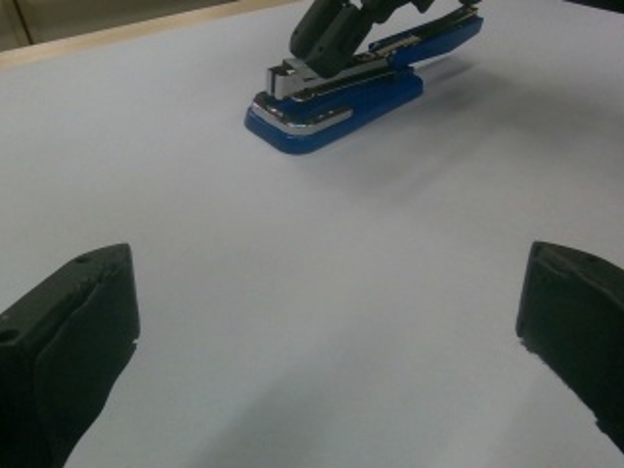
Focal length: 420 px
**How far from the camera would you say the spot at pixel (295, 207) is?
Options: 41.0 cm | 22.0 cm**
22.0 cm

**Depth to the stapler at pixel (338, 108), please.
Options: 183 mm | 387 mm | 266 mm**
266 mm

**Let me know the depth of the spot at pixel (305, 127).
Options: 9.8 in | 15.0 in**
9.8 in

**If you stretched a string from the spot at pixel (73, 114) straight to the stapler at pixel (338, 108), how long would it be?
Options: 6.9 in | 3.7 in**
6.9 in

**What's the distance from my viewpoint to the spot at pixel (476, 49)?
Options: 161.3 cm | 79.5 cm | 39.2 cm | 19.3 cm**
39.2 cm

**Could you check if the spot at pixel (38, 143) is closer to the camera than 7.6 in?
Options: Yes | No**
No

